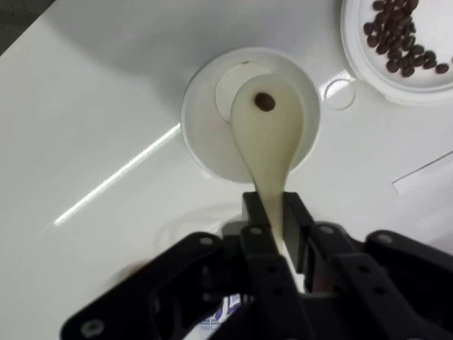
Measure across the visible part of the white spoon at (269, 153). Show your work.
Physical span ≈ 7.9 cm
Opposite edges: (263, 74), (276, 238)
Span in pixels = √((276 - 263)² + (238 - 74)²) = 165 px
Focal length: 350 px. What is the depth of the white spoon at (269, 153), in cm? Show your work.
Distance from the camera = focal length · physical span / span in pixels = 350 · 7.9 / 165 = 16.8 cm
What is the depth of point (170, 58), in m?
0.320
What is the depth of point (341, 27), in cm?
29.9
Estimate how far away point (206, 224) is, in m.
0.383
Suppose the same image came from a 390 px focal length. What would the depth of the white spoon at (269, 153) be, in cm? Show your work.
Distance from the camera = focal length · physical span / span in pixels = 390 · 7.9 / 165 = 18.7 cm
